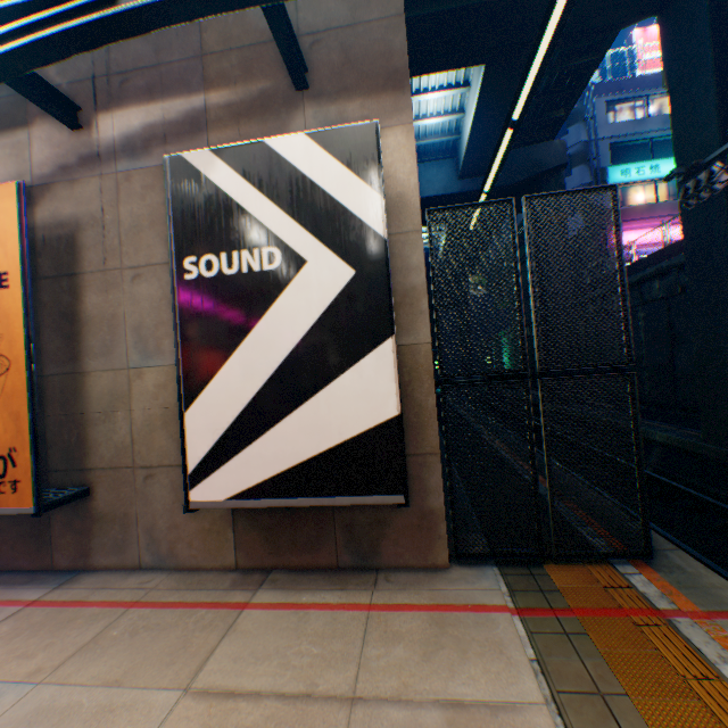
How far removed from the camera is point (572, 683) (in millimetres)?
3014

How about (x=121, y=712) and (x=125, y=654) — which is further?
(x=125, y=654)

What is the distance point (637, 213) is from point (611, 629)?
3023cm

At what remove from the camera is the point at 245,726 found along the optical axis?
282cm

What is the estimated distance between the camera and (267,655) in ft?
11.6

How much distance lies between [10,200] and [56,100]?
69.6 inches

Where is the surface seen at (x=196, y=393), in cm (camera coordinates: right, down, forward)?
(-204, 35, 442)

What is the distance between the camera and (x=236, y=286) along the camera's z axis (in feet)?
14.3

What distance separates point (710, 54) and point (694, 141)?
1911mm

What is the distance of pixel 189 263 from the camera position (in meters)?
4.46

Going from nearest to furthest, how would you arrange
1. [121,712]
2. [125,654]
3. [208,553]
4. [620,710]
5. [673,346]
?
1. [620,710]
2. [121,712]
3. [125,654]
4. [208,553]
5. [673,346]

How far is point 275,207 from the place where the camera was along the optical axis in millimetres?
4316

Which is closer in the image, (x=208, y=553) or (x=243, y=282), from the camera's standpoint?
(x=243, y=282)

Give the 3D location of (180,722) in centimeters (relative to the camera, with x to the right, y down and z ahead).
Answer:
(-146, 285, 289)

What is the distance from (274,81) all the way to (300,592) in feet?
22.9

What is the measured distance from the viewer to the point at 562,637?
3512 mm

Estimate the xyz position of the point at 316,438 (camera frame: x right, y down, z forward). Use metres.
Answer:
(-0.55, 0.86, 4.21)

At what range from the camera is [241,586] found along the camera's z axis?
15.6ft

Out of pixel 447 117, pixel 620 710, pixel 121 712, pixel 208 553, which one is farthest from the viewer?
pixel 447 117

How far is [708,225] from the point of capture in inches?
375

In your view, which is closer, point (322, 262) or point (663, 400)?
point (322, 262)

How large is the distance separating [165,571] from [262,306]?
13.7 feet

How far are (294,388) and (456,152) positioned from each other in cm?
2248
